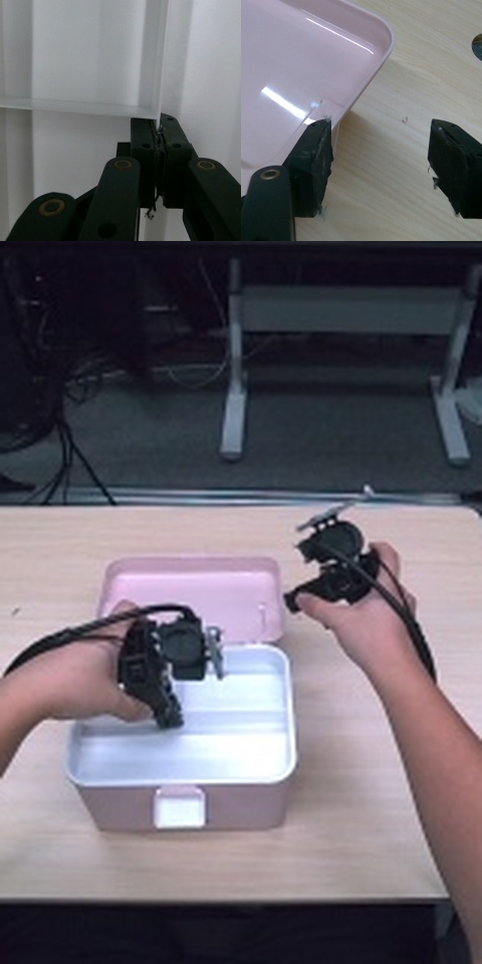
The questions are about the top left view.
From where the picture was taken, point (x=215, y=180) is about 2.5 inches away.
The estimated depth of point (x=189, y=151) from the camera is 3.0 inches.
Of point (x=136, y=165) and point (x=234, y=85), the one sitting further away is point (x=234, y=85).
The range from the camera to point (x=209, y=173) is 2.7 inches.
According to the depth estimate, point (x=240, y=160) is 4.8 inches from the camera.
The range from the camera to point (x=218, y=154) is 4.8 inches.
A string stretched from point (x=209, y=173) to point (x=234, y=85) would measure 2.7 inches.
